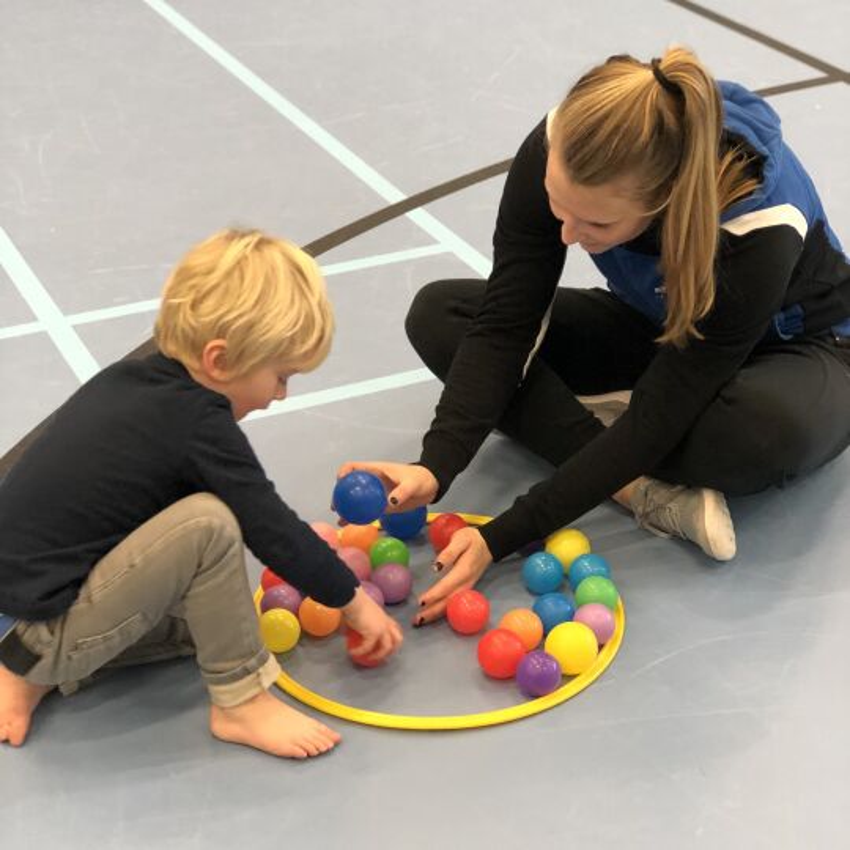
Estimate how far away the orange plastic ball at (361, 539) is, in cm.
183.1
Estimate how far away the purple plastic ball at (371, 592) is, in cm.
172.2
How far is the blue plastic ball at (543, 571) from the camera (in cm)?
175.6
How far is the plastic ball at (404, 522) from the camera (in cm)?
185.2
